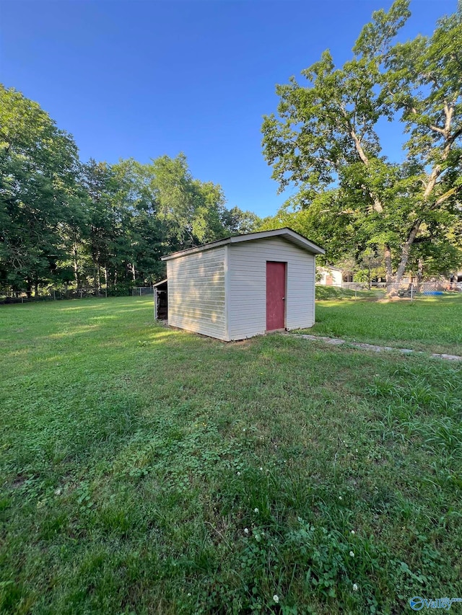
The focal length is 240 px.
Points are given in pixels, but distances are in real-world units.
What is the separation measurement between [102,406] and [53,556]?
174 centimetres

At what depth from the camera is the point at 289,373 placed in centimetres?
384

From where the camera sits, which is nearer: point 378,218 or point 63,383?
point 63,383

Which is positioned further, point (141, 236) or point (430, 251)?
point (141, 236)

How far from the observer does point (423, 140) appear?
13469 mm

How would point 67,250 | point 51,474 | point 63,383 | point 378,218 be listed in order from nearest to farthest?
point 51,474, point 63,383, point 378,218, point 67,250

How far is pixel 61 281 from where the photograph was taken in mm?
22578

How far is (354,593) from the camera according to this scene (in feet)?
3.62

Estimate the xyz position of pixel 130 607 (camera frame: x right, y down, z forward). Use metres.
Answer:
(-0.46, 1.37, 1.08)

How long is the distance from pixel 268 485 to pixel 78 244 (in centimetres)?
2950

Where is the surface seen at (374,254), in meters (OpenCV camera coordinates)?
(15.76, -5.79, 26.00)

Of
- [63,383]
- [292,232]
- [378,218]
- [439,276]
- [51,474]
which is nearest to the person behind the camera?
[51,474]

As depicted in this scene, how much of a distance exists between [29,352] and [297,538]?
617 cm

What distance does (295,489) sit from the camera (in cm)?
168

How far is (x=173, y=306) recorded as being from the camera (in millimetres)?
8297

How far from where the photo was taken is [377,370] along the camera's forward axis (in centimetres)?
378

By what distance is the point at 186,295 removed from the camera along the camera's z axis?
7.45 metres

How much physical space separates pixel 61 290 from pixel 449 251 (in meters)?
30.7

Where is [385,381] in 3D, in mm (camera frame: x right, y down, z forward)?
(2204, 1048, 3365)

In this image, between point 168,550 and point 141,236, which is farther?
point 141,236

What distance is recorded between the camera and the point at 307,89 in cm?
1432

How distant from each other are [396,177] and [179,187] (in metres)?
21.9

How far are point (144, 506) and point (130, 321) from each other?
856 centimetres
